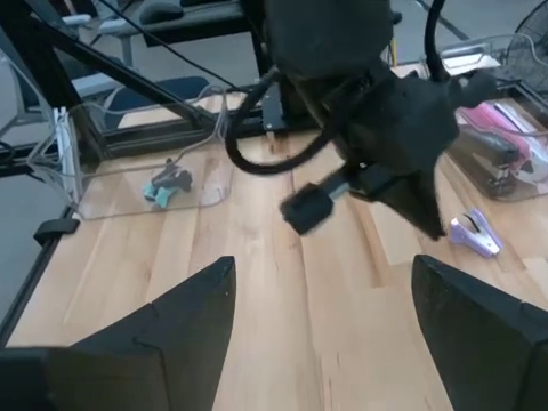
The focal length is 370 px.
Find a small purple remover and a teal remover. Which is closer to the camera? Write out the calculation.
Small purple remover: pixel (476, 233), depth ≈ 42.4 cm
Teal remover: pixel (170, 182), depth ≈ 53.4 cm
Comparison: 42.4 < 53.4
Answer: small purple remover
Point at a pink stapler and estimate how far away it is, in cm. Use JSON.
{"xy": [498, 125], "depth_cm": 48.5}
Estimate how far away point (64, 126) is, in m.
0.573
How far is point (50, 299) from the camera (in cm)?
44.0
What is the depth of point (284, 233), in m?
0.469
